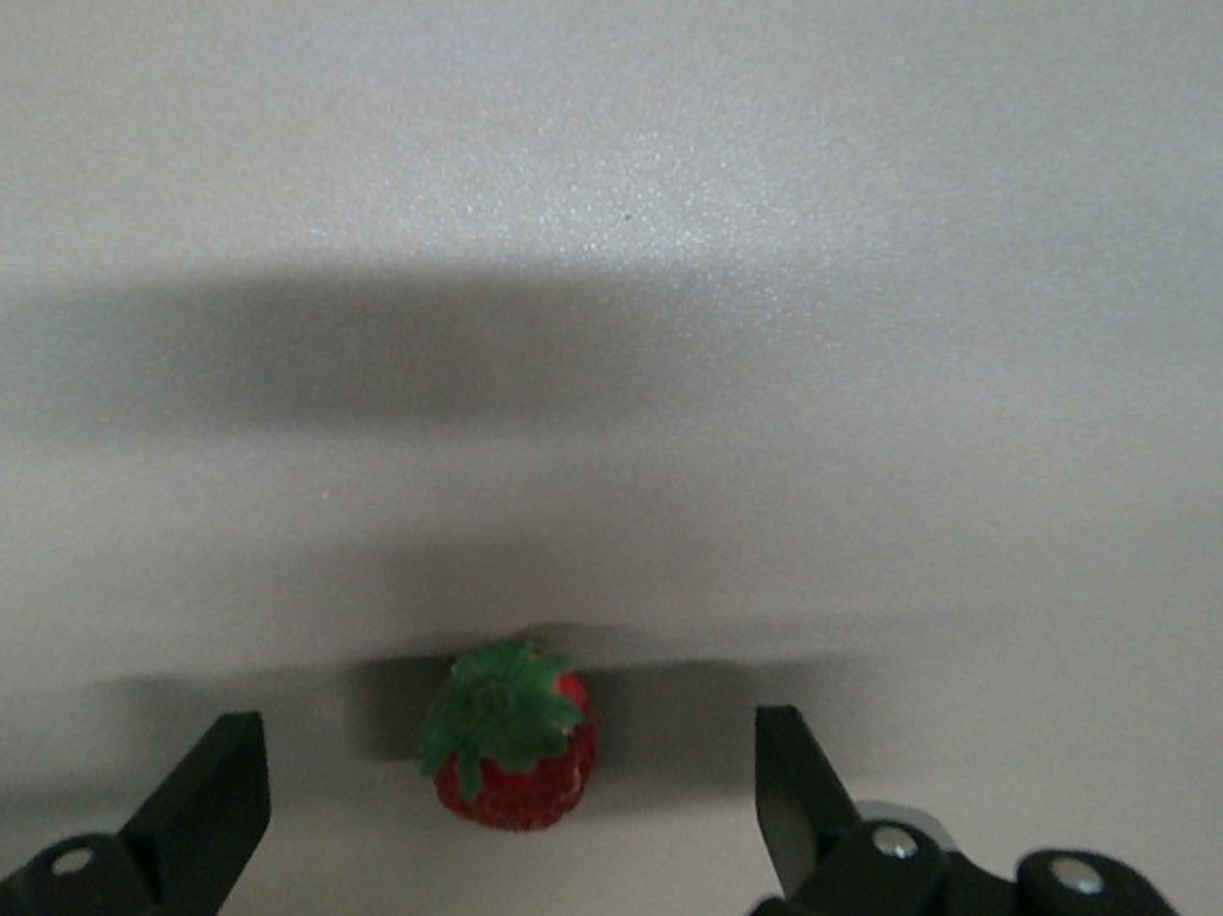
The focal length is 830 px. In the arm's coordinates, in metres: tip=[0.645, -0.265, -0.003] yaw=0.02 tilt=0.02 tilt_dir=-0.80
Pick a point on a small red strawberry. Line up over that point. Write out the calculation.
Small red strawberry: at (507, 747)
Going straight down, the gripper lands at: (512, 726)
Gap right in the picture ≈ 0.000 m
Gap up in the picture ≈ 0.007 m (measured in the arm's xy plane; from this camera angle, the point appears below the landing spot)
Picture right, in the arm's axes = (cos(yaw), sin(yaw)) = (cos(0.02), sin(0.02)) = (1.000, 0.020)
Picture up, in the arm's axes = (-sin(yaw), cos(yaw)) = (-0.020, 1.000)
Move = gap right * picture right + gap up * picture up = 0.000 * (1.000, 0.020) + 0.007 * (-0.020, 1.000) = (0.000, 0.007) m
New position = tip + move = (0.645, -0.265) + (0.000, 0.007) = (0.645, -0.258) m
Distance to move = sqrt(0.000^2 + 0.007^2) = 0.007 m
Lined up before the move (within 0.02 m)? 0.007 < 0.02, so yes
